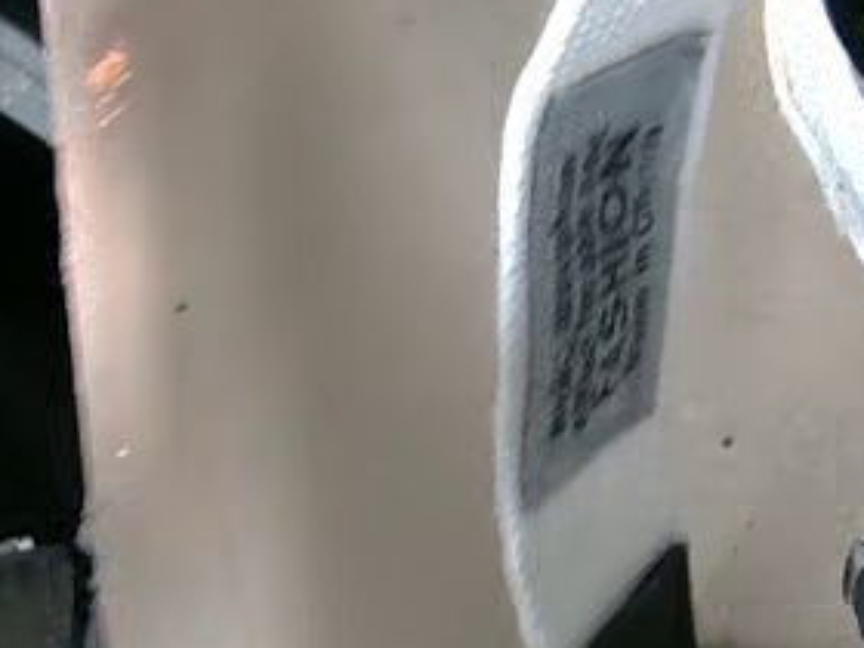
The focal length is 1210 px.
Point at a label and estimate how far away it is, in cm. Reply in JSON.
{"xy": [612, 131], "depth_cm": 8.7}
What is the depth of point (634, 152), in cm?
8.9
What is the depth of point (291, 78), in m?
0.210
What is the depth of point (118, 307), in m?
0.214
